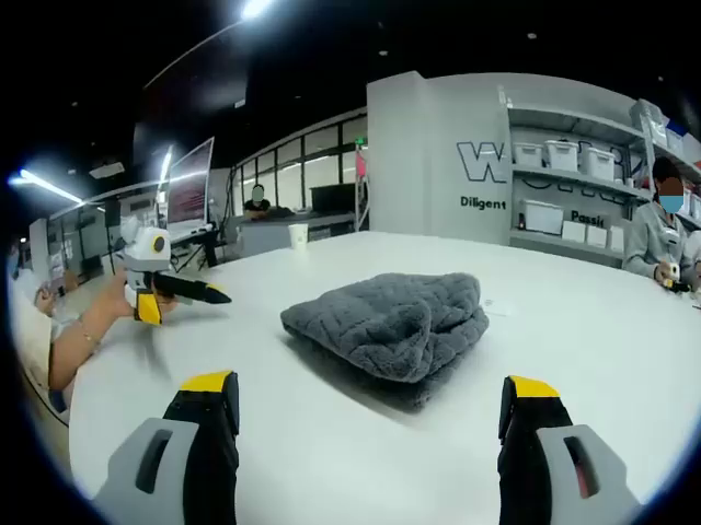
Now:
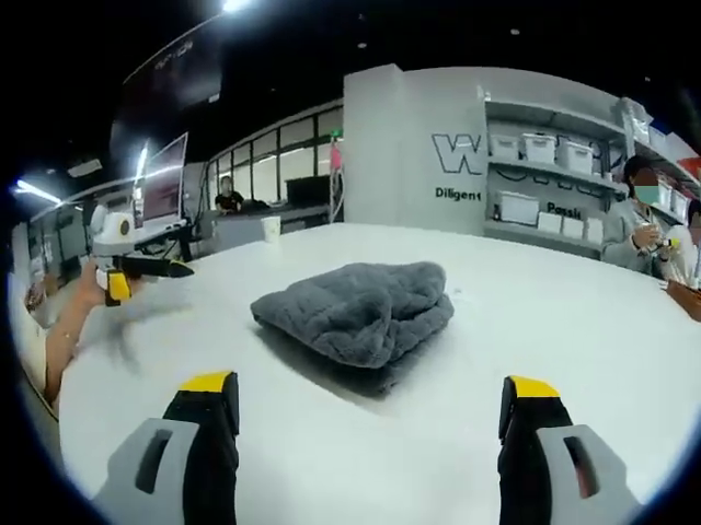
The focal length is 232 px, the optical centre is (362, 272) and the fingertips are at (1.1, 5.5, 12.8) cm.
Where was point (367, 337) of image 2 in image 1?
[407, 351]
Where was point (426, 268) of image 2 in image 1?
[462, 280]
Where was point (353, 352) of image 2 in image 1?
[392, 366]
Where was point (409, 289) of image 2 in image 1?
[446, 301]
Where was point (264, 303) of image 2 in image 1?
[296, 313]
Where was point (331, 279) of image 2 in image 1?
[365, 289]
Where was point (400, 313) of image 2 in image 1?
[437, 326]
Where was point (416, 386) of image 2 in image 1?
[452, 400]
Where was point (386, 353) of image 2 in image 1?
[424, 367]
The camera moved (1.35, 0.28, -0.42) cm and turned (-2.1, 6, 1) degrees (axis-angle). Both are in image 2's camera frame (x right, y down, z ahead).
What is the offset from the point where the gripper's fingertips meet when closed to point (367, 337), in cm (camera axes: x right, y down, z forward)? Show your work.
In image 1: (407, 351)
Lens distortion: too large to triangulate
Depth by eye ≈ 17.2 cm
Right of the camera ≈ 0.3 cm
Down from the camera ≈ 5.0 cm
From the fingertips = (right, down, depth) - fingertips = (0.3, 5.0, 17.2) - (1.1, 5.5, 12.8) = (-0.8, -0.5, 4.4) cm
Between the fingers? no
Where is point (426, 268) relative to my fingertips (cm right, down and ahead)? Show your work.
In image 1: (462, 280)
Lens distortion: small
Without the rotation = (462, 280) rotated by (2.1, -6, -1) degrees = (434, 270)
Parallax in x = 434 - 426 = 8 px, too small to triangulate
Depth by eye ≈ 26.4 cm
Right of the camera ≈ 7.5 cm
Down from the camera ≈ -0.4 cm
From the fingertips = (right, down, depth) - fingertips = (7.5, -0.4, 26.4) - (1.1, 5.5, 12.8) = (6.4, -5.9, 13.6) cm
Between the fingers? no
